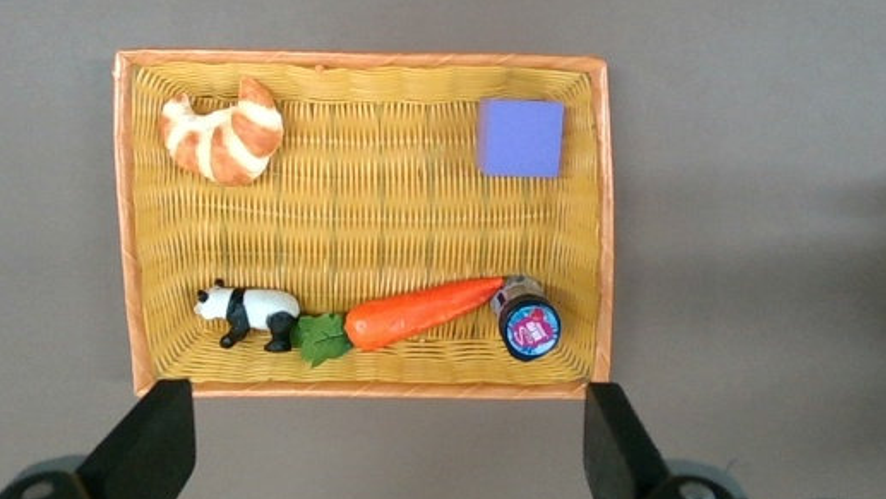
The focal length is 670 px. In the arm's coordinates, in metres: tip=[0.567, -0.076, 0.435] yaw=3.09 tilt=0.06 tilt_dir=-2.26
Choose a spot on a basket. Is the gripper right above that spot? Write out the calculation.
Basket: pixel (374, 204)
Going straight down, the gripper lands at: (404, 219)
Offset right in the picture ≈ -0.027 m
Offset up in the picture ≈ 0.014 m
Picture right, in the arm's axes = (cos(yaw), sin(yaw)) = (cos(3.09), sin(3.09)) = (-0.999, 0.052)
Picture up, in the arm's axes = (-sin(yaw), cos(yaw)) = (-0.052, -0.999)
Move = offset right · picture right + offset up · picture up = -0.027 · (-0.999, 0.052) + 0.014 · (-0.052, -0.999) = (0.026, -0.015) m
Target = tip + move = (0.567, -0.076) + (0.026, -0.015) = (0.593, -0.091) m
Length of the move = √(0.026² + (-0.015)²) = 0.030 m
Lined up (within 0.02 m)? 0.030 ≥ 0.02, so no
